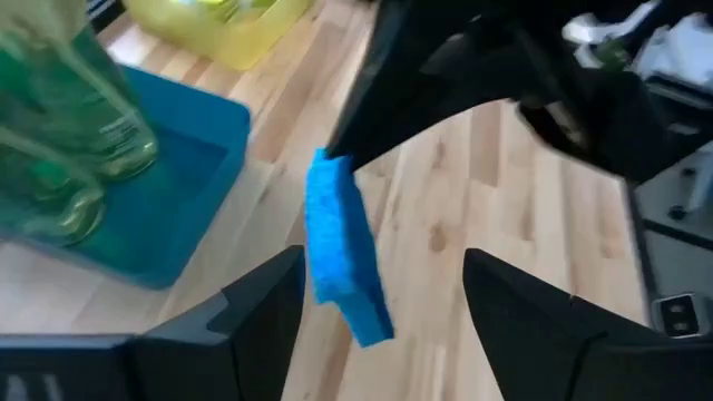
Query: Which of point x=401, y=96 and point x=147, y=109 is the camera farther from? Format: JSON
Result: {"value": "point x=147, y=109"}
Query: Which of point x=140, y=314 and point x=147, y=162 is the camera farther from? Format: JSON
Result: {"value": "point x=147, y=162"}
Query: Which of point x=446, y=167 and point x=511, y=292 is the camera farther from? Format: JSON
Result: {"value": "point x=446, y=167"}
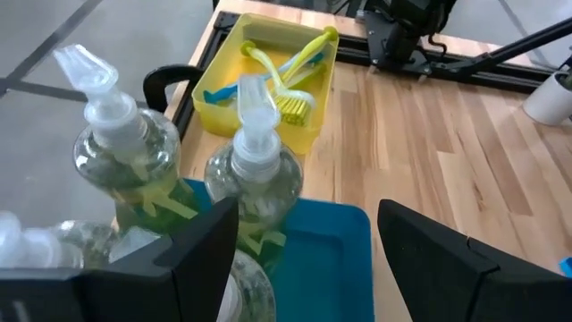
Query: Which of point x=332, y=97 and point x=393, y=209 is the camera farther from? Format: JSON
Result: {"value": "point x=332, y=97"}
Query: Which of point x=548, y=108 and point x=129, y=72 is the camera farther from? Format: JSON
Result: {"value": "point x=129, y=72"}
